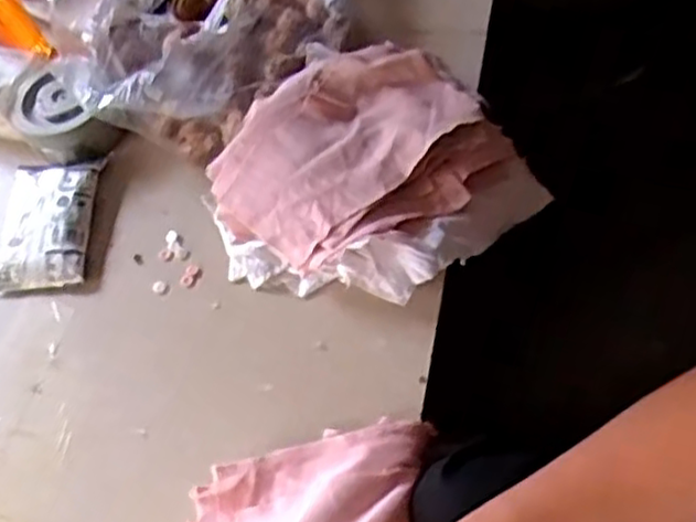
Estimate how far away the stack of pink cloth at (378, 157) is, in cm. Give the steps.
Endpoints: (209, 194), (552, 196)
Real size ≈ 31.0 cm
Size in pixels = √((552 - 209)² + (196 - 194)²) = 343 px
Focal length ≈ 760 px
Depth = focal length · real size / size in pixels = 760 · 31.0 / 343 = 68.7 cm
